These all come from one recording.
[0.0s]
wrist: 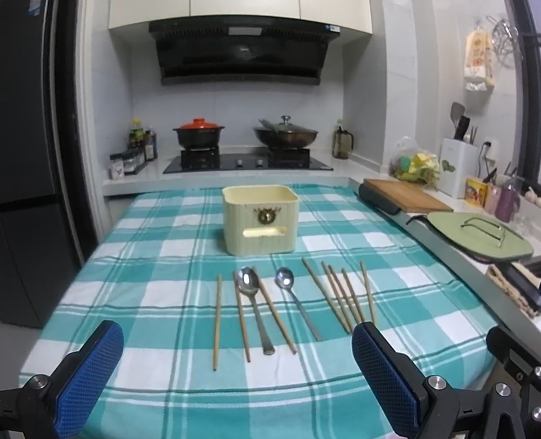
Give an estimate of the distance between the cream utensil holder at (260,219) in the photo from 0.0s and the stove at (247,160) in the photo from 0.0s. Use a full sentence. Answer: Going straight from the cream utensil holder at (260,219) in the photo from 0.0s to the stove at (247,160) in the photo from 0.0s covers 78.8 centimeters.
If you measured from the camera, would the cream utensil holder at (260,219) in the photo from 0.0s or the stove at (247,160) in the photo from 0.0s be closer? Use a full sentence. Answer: Of the cream utensil holder at (260,219) in the photo from 0.0s and the stove at (247,160) in the photo from 0.0s, the lower depth value goes to the cream utensil holder.
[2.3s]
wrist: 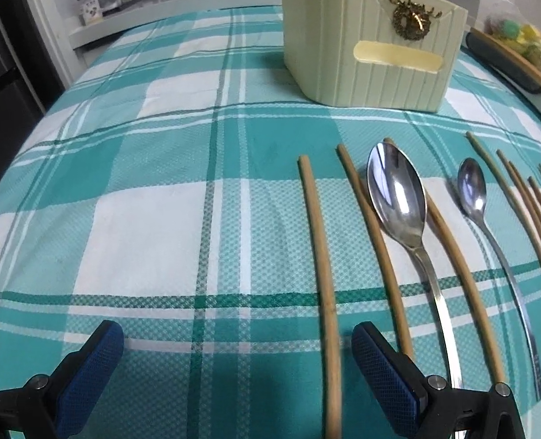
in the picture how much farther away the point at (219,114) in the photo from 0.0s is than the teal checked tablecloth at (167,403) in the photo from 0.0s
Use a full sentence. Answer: From the viewpoint, the point at (219,114) in the photo from 0.0s is farther than the teal checked tablecloth at (167,403) in the photo from 0.0s by approximately 122.4 centimeters.
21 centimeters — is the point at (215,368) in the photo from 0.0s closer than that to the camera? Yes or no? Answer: no
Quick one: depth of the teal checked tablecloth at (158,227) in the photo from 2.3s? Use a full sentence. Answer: Along the camera's viewing axis, the teal checked tablecloth at (158,227) in the photo from 2.3s is 14.9 centimeters out.
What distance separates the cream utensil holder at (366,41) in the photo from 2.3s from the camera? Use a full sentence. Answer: From the lens, the cream utensil holder at (366,41) in the photo from 2.3s is about 17.3 centimeters away.
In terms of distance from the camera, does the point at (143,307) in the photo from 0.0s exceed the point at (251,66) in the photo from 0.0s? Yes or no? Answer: no
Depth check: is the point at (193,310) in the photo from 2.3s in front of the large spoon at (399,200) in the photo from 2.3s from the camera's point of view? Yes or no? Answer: yes
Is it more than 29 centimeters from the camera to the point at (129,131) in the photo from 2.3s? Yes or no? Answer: no
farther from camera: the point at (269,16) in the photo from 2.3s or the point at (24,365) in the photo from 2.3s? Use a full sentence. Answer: Between the point at (269,16) in the photo from 2.3s and the point at (24,365) in the photo from 2.3s, the greater distance from the camera belongs to the point at (269,16) in the photo from 2.3s.
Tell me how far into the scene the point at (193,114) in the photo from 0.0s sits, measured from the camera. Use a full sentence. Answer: The camera is separated from the point at (193,114) in the photo from 0.0s by 144.1 centimeters.
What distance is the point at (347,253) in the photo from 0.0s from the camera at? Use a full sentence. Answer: The estimated depth of the point at (347,253) in the photo from 0.0s from the camera is 62.6 centimeters.
